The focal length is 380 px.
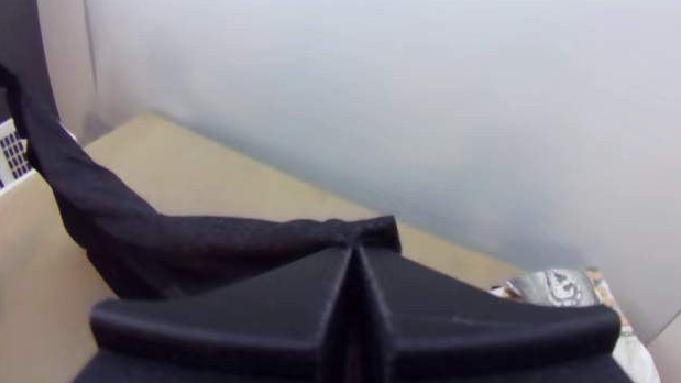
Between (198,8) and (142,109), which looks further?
(142,109)

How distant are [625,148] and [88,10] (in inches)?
58.78

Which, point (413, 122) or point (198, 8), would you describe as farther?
point (198, 8)

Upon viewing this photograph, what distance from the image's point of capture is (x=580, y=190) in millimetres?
574

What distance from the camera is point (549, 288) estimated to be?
1.386 ft

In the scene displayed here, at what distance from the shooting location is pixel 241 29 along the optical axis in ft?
2.344

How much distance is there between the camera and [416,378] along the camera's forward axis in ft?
0.132

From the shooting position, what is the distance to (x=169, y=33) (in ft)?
2.673

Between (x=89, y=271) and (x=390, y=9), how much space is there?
26.89 inches

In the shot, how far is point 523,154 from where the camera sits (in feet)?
1.942

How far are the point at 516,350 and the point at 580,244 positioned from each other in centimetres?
74.5

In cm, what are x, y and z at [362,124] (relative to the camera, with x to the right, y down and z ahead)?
(4.2, -12.6, 71.0)

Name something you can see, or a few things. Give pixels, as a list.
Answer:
- shirt (128,225)

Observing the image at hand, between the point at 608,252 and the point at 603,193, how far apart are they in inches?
5.74

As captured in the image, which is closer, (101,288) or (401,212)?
(101,288)

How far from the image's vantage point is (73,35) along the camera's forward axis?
1.066 metres

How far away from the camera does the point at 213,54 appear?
784mm

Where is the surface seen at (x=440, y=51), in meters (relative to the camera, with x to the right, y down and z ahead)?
(0.161, -0.224, 0.563)
